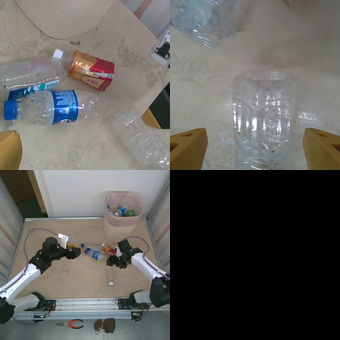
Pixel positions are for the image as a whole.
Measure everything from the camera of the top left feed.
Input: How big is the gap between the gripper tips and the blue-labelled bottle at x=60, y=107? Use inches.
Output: Looks like 9.3 inches.
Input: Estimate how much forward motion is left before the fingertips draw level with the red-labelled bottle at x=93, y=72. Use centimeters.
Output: 28.5 centimeters ahead.
